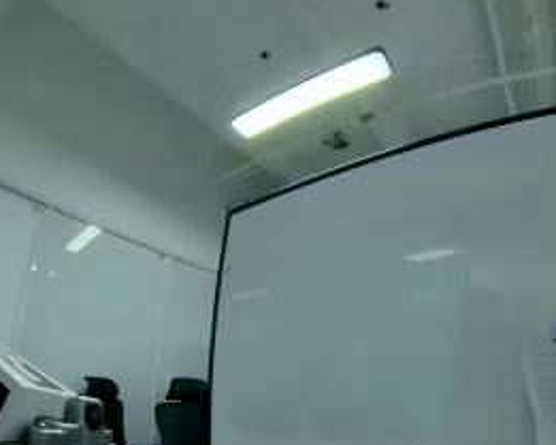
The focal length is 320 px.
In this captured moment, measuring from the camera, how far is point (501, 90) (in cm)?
234.4

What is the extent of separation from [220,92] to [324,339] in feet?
10.242

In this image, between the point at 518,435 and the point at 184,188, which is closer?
the point at 518,435

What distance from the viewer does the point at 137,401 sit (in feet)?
9.041

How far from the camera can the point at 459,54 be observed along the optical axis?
2302 mm

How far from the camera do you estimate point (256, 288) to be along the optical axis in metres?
0.922

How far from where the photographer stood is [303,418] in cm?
64.4

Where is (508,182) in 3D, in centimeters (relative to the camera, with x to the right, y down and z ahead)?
(45.1, -10.6, 55.1)

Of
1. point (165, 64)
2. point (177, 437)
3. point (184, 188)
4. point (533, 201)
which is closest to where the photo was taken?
point (533, 201)

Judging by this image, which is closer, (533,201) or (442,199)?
(533,201)

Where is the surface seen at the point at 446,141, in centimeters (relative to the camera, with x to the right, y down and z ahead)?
(37.9, -21.0, 70.2)

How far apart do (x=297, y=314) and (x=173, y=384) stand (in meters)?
2.038

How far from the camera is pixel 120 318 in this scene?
2.927 meters

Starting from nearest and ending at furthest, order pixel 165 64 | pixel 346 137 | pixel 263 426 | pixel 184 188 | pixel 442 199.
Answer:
1. pixel 442 199
2. pixel 263 426
3. pixel 346 137
4. pixel 165 64
5. pixel 184 188

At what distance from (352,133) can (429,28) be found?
1.117m

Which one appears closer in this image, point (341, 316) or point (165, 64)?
point (341, 316)

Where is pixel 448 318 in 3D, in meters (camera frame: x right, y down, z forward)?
(0.308, 0.172, 0.517)

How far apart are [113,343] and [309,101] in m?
2.523

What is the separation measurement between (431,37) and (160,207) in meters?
2.891

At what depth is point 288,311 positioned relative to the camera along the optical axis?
80.2 centimetres

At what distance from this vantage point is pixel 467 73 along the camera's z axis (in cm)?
240.9

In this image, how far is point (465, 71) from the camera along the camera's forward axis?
2.402 metres

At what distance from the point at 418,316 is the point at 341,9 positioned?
251.5 centimetres
